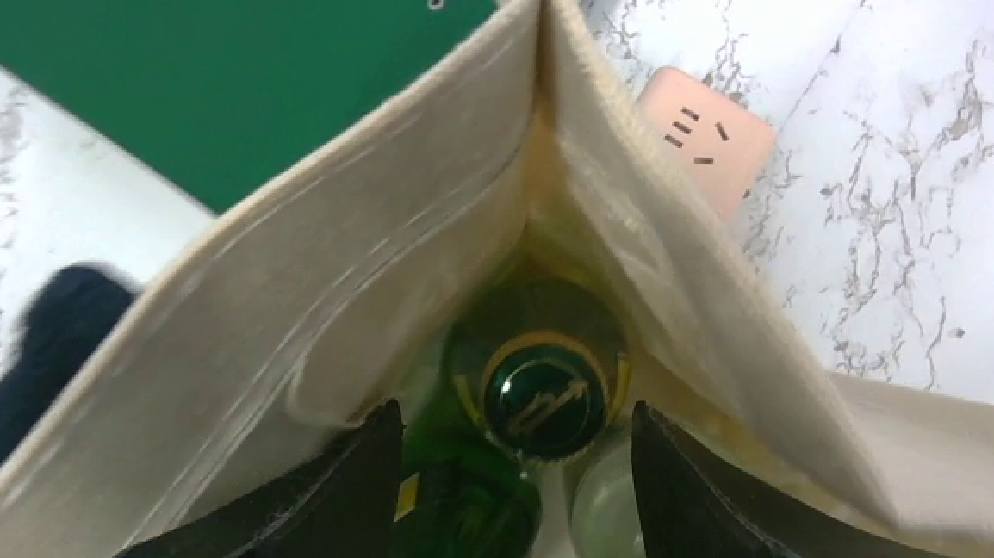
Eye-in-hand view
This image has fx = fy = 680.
### Distance-wise, which is closer to the fingertips: the Perrier bottle at (x=534, y=372) or the bag at (x=267, y=341)?
A: the Perrier bottle
B: the bag
A: the Perrier bottle

